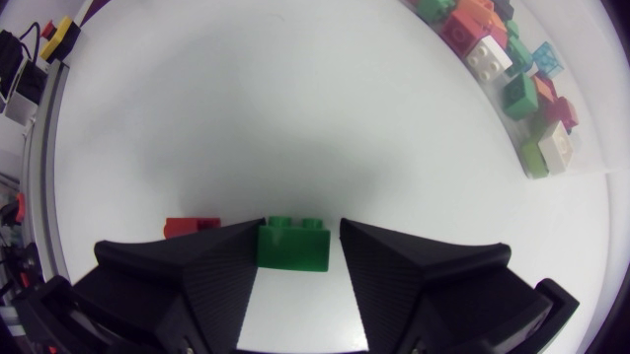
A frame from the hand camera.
Out of the point at (169,8) and the green brick at (293,248), closest to the camera is the green brick at (293,248).
The point at (485,166) is at a depth of 134 millimetres.
A string stretched from the point at (169,8) to the green brick at (293,248) would measure 281 millimetres.
When the point at (402,137) and the point at (363,281) are compared by camera distance, the farther is the point at (402,137).
How much farther the point at (482,231) is than the point at (349,248) from the camera: 33 millimetres.
The camera sees the point at (216,194) at a depth of 128 millimetres.
